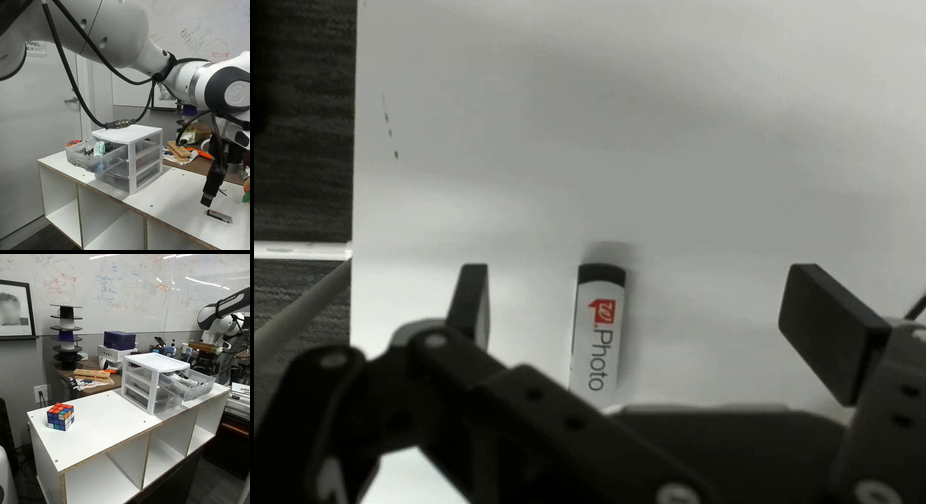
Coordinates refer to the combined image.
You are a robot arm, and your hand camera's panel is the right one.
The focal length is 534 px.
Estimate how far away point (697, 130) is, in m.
0.20
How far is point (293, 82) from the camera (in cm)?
108.6
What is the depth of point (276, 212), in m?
1.14
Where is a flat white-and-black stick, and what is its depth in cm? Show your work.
Pixel: (598, 334)
Edges: (574, 333), (621, 337)
Size in pixels = sqrt((621 - 574)^2 + (337 - 333)^2) = 47 px
Real size: about 1.9 cm
Distance from the camera = focal length * real size / size in pixels = 534 * 1.9 / 47 = 21.6 cm
